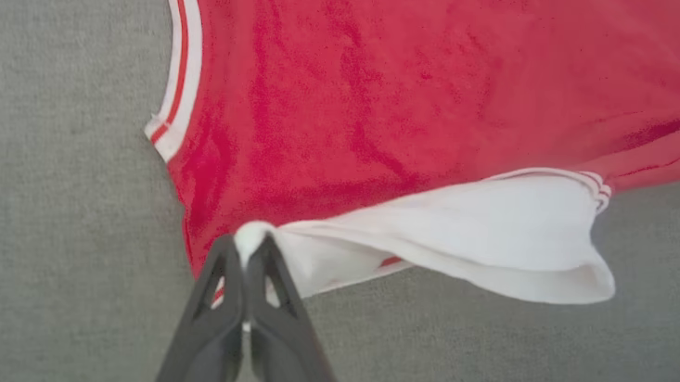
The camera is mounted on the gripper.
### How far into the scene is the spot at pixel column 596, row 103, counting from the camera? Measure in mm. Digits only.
270

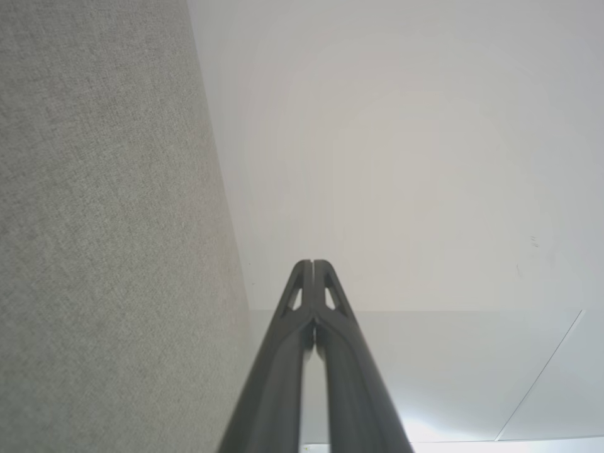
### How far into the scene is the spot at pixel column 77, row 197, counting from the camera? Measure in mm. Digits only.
152

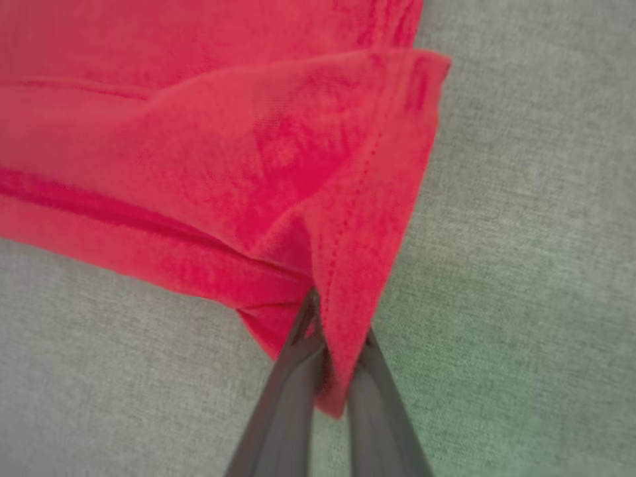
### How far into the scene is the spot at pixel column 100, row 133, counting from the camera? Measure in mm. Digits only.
118

